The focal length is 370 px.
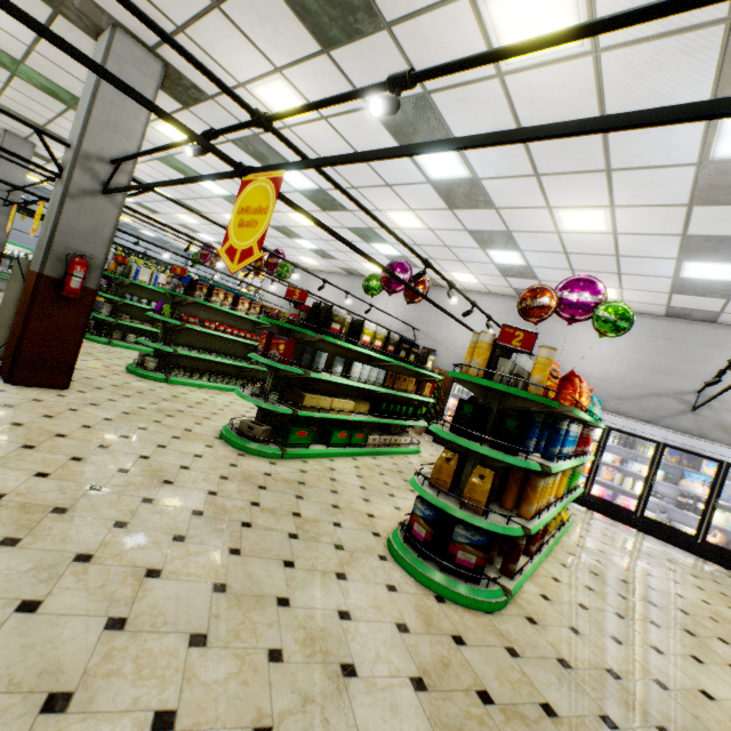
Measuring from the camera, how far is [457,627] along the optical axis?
2.84m

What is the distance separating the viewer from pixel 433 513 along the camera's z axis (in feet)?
11.4

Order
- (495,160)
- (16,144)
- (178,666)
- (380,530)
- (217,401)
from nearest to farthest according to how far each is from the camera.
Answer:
(178,666) < (380,530) < (495,160) < (217,401) < (16,144)

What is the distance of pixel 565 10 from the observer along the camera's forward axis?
9.88ft

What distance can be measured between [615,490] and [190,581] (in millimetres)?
9751

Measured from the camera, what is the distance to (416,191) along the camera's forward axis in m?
6.73

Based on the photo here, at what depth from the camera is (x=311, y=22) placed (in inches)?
152

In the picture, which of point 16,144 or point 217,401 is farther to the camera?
point 16,144

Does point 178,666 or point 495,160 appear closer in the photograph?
point 178,666

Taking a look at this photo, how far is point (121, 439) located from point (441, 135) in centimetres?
566

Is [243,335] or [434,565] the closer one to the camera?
[434,565]

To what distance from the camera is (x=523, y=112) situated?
418 cm

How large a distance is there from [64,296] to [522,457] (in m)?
6.09

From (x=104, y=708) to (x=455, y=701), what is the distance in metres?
1.83

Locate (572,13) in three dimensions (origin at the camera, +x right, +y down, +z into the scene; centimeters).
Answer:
(171, -290, 301)

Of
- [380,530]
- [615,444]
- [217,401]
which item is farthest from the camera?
[615,444]

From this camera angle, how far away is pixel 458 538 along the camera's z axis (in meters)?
3.31

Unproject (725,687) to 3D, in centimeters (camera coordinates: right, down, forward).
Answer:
(313, 279, 317)

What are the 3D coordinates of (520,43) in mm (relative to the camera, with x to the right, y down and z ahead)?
(704, -1463, 1663)

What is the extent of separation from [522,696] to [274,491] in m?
2.86

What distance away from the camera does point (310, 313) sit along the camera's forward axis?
5.76 metres

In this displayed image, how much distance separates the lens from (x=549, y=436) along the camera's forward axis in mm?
3725

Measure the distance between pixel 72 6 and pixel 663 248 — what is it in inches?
364
